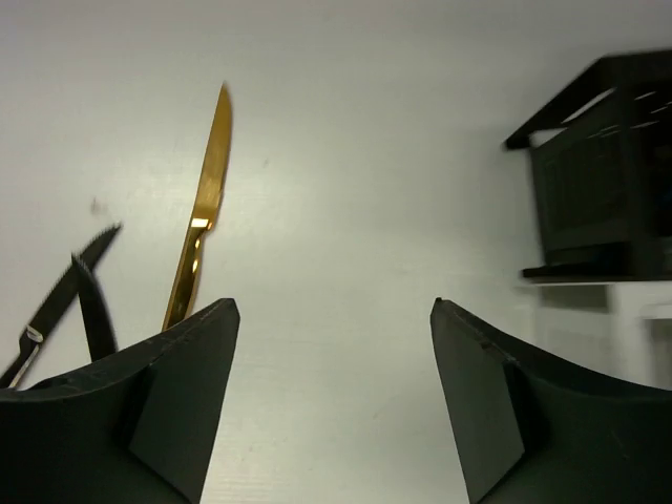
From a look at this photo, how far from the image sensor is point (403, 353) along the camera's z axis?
0.31 meters

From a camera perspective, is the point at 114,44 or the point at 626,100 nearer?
the point at 626,100

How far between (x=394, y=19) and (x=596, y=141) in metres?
0.20

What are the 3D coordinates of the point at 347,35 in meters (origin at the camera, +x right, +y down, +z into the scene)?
(0.012, -0.174, 0.333)

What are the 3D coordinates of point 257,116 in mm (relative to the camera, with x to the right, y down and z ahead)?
(-60, -107, 330)

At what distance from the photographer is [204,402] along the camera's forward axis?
115mm

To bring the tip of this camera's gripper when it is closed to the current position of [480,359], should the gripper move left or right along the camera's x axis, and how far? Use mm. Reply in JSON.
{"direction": "right", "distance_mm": 35}

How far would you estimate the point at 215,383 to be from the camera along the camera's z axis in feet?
0.41

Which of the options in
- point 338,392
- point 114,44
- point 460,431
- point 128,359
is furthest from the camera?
point 114,44

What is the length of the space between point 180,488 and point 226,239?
0.24 metres

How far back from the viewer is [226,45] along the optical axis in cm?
33.6

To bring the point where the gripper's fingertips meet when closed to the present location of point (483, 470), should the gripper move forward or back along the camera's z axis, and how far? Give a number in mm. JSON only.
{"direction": "back", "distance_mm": 52}

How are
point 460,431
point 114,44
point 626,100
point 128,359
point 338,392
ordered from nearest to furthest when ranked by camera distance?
point 128,359
point 460,431
point 626,100
point 338,392
point 114,44

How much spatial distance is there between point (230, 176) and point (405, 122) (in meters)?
0.14

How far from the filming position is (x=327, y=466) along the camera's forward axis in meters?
0.31

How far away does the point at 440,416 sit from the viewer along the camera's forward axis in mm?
309

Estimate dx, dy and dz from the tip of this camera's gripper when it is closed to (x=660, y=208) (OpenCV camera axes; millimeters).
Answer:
(153, -40, 41)

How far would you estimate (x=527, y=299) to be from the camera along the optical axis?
313 millimetres

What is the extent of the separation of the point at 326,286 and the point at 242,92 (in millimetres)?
169

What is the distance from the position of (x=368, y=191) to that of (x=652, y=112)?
0.590 ft

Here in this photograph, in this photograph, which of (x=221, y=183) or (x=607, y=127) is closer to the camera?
(x=607, y=127)

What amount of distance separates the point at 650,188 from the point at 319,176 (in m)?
0.21

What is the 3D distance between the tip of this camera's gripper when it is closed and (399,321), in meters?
0.18

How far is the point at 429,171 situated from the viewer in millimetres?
323

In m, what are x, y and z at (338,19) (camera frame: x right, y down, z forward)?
(0.005, -0.188, 0.334)

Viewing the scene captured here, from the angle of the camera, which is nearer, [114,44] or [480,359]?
[480,359]

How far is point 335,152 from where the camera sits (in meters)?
0.33
